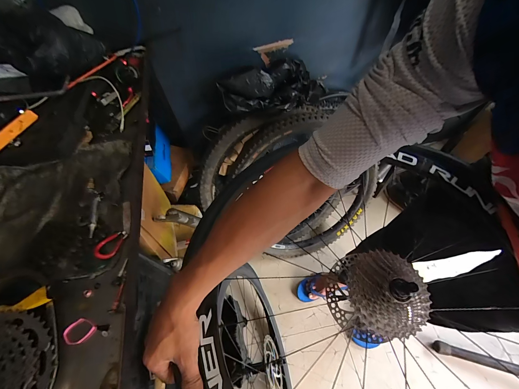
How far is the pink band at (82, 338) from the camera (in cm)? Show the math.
Edges: (64, 342), (92, 322)
Real size: about 4.8 cm
Size in the image = sqrt((92 - 64)^2 + (342 - 322)^2) = 34 px
Focal length: about 240 px
Depth = focal length * real size / size in the image = 240 * 4.8 / 34 = 33.9 cm
